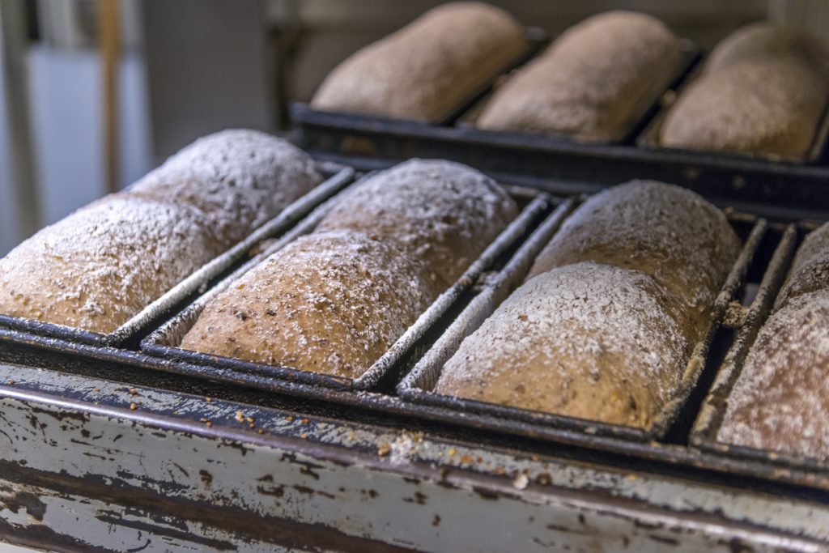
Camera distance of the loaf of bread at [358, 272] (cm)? about 83.6 cm
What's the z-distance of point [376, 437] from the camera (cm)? about 72.0 cm
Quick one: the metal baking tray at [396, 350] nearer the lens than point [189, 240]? yep
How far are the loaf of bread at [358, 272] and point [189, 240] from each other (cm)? about 12.5 cm
